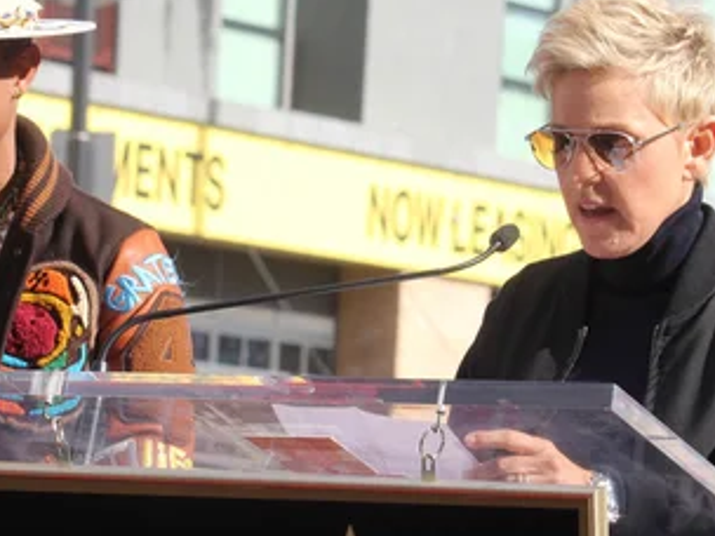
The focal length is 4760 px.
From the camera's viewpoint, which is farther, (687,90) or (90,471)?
(687,90)

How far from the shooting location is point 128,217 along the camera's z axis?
7181 mm

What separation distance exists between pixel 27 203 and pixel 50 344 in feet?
0.79

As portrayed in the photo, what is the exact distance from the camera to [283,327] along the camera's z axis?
45.8m

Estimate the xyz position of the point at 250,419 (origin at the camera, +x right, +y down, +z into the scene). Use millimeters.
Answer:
(-124, 176, 5526)

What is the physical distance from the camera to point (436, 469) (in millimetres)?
5495

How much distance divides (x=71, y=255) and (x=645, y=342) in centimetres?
89

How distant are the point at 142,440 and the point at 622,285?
1.36 meters

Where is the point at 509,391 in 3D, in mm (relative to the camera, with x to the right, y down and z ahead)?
(167, 136, 5253)

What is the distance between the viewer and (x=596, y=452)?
5.44m

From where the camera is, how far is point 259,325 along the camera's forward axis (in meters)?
45.3

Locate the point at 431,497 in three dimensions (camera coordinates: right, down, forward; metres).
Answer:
(0.08, 0.26, 5.34)

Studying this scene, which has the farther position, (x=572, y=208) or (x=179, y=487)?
(x=572, y=208)

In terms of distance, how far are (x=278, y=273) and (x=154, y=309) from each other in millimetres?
39144

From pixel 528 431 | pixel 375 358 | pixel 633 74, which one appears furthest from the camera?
pixel 375 358

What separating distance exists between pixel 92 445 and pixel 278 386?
0.42m

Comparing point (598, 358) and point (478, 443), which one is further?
point (598, 358)

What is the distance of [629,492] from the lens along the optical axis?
5.54m

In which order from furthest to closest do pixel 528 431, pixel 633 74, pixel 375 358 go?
pixel 375 358
pixel 633 74
pixel 528 431

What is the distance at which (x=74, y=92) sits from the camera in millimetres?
34722

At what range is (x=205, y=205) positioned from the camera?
4352 cm

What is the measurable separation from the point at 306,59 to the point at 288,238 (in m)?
2.74

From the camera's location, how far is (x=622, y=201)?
6691 millimetres
